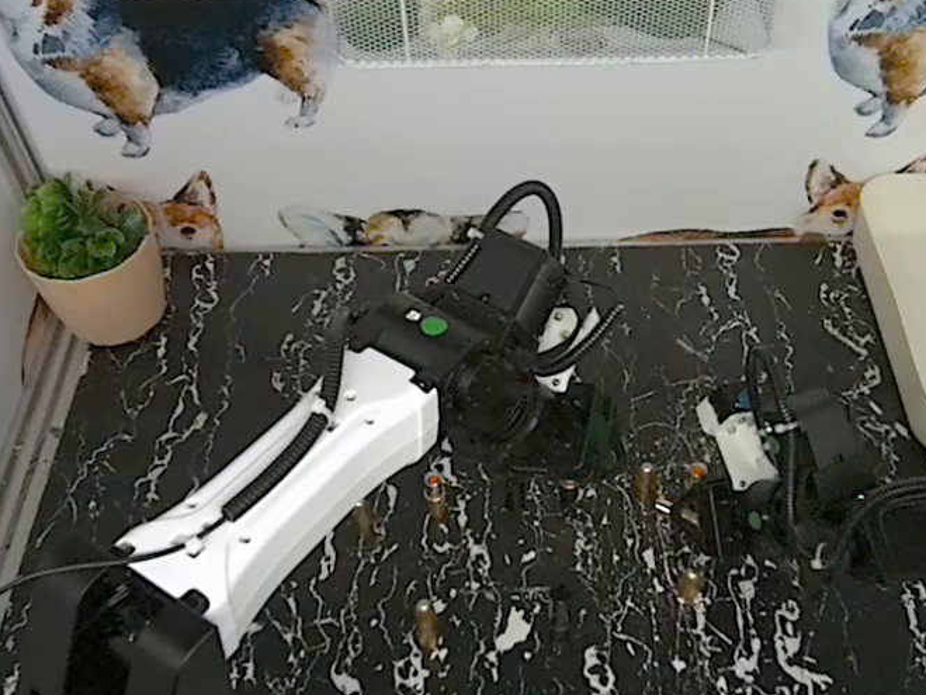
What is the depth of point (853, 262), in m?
1.23
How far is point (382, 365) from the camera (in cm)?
58.6
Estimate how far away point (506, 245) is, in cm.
67.3
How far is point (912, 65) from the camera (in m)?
1.10
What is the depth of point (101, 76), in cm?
108.7
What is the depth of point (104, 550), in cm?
48.2
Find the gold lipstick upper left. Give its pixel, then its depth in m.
(443, 519), 1.011 m
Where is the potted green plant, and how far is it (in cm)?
(93, 251), 105.1 cm
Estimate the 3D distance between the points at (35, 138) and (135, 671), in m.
0.86
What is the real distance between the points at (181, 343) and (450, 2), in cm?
51.0
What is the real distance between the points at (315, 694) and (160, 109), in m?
0.63
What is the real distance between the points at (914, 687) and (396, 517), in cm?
48.9
